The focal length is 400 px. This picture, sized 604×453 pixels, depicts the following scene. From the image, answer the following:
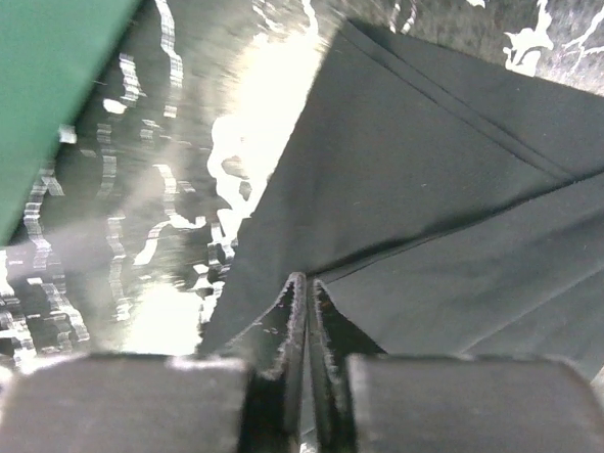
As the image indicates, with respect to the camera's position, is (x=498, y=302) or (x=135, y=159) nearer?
(x=498, y=302)

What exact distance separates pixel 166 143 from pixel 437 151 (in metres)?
0.11

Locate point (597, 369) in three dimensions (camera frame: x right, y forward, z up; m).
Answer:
(0.119, 0.155, -0.058)

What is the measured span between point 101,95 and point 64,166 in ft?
0.15

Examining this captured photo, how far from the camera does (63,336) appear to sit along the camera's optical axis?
25.6 centimetres

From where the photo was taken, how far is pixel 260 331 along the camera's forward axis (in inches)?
3.68

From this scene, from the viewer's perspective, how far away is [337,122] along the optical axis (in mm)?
151

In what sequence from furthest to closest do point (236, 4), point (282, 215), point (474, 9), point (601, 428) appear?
point (282, 215), point (236, 4), point (474, 9), point (601, 428)

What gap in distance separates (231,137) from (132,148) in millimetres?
51

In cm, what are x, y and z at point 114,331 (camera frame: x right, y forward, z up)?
(-11.2, 23.9, -6.3)

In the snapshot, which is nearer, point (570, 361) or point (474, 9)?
point (474, 9)

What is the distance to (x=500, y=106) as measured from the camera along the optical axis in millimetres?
132

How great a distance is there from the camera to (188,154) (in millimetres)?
176

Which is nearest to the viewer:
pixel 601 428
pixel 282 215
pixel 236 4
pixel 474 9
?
pixel 601 428

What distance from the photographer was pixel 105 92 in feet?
0.58

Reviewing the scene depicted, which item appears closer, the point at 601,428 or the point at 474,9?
the point at 601,428

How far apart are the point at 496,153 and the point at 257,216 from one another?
9.8 centimetres

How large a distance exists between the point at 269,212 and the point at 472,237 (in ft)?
0.27

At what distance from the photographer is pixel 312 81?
148 millimetres

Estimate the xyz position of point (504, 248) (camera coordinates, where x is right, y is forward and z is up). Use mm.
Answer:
(76, 148, -8)

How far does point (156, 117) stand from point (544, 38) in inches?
5.80

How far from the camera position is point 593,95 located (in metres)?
0.12

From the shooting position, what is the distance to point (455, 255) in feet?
0.51
